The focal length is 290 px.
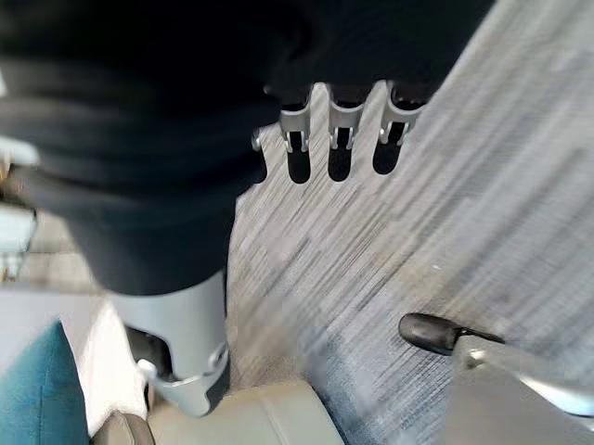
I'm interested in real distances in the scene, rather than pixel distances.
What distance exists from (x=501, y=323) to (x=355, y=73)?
24.73 inches

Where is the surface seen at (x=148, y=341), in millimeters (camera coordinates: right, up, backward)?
(-31, -24, -67)

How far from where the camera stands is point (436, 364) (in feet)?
1.908

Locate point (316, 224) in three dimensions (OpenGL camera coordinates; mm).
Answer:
(94, 32, -853)

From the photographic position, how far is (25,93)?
0.123 ft

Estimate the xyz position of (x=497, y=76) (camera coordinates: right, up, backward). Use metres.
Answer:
(0.448, 0.335, -0.615)

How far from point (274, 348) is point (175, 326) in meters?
0.851

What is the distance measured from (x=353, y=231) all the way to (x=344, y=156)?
60.6cm

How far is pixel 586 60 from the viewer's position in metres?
0.522

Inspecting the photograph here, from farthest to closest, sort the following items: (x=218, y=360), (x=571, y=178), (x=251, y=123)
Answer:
(x=571, y=178)
(x=218, y=360)
(x=251, y=123)

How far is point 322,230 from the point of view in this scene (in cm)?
83.2

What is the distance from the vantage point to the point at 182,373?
3.08 inches

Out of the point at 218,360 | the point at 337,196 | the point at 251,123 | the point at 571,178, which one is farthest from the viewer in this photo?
the point at 337,196

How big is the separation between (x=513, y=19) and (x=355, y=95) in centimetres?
80.8

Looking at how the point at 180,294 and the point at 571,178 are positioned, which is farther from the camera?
the point at 571,178

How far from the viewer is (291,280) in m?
0.868

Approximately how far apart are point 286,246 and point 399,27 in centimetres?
86.3

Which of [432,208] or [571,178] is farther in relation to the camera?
[432,208]

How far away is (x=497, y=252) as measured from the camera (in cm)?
55.2

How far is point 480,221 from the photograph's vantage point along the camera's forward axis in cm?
57.8

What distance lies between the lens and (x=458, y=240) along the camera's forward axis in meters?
0.596

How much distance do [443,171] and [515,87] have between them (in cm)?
20.6

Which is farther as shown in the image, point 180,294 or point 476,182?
point 476,182
